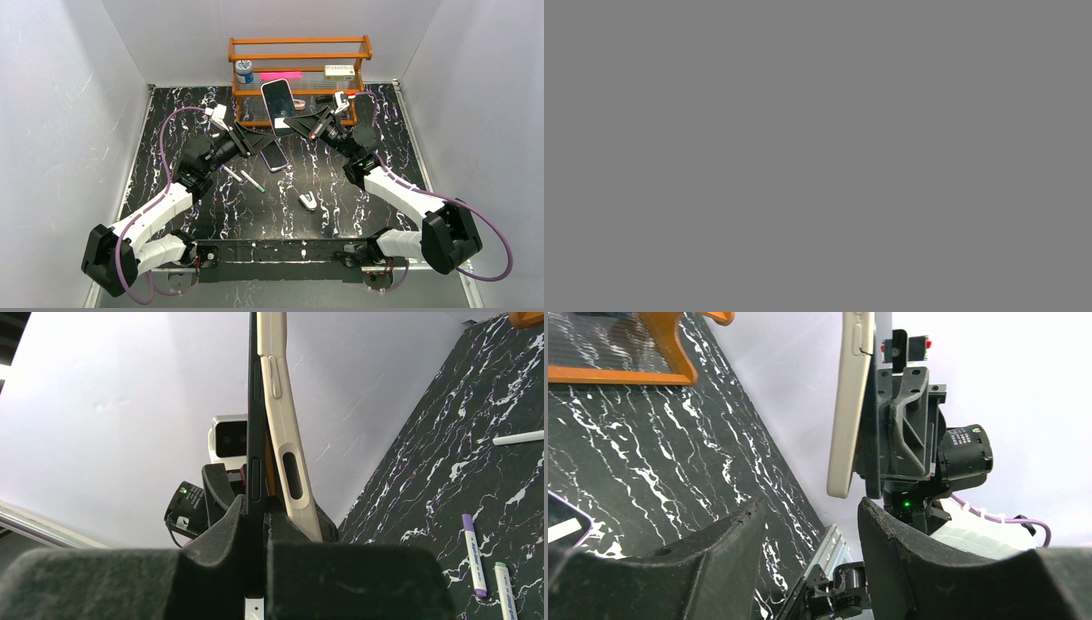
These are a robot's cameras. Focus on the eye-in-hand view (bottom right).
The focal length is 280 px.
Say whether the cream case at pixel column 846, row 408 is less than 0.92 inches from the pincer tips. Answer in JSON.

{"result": false}

